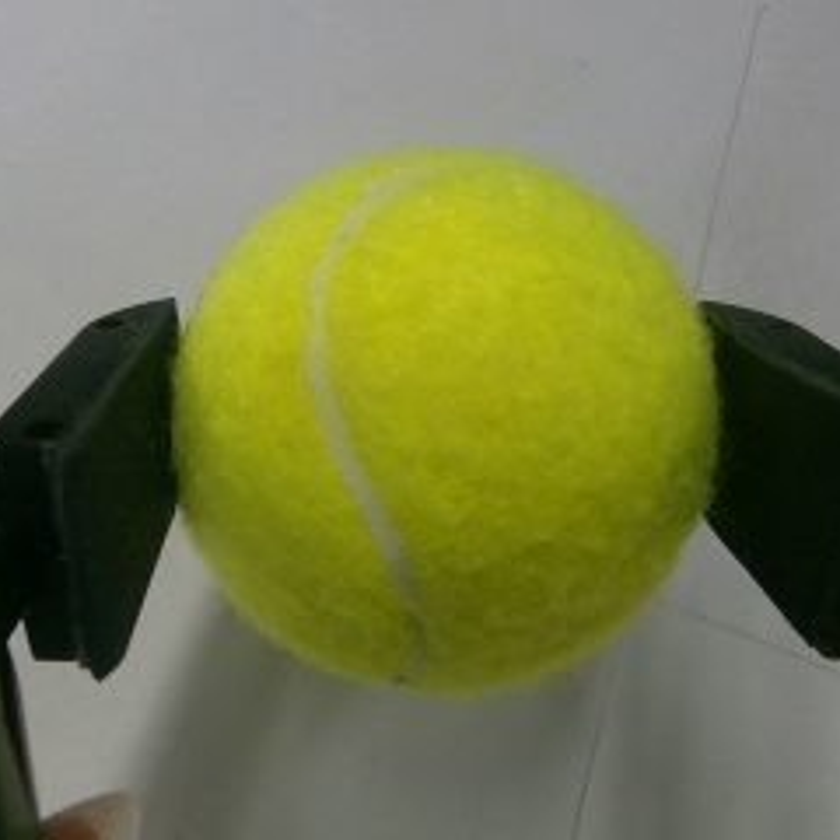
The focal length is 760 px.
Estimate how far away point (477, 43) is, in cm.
20.6
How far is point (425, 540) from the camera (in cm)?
8.0
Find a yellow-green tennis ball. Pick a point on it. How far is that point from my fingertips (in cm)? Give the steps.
Where the fingertips would meet: at (417, 387), depth ≈ 10.8 cm
Yellow-green tennis ball: at (442, 376), depth ≈ 7.8 cm
Forward = object depth - fingertip depth = 7.8 - 10.8 = -3.0 cm
Right of the fingertips ≈ 0.1 cm
Down from the fingertips ≈ 0.0 cm
Distance = sqrt(forward^2 + right^2 + down^2) = sqrt((-3.0)^2 + 0.1^2 + 0.0^2) = 3.0 cm
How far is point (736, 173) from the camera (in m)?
0.197
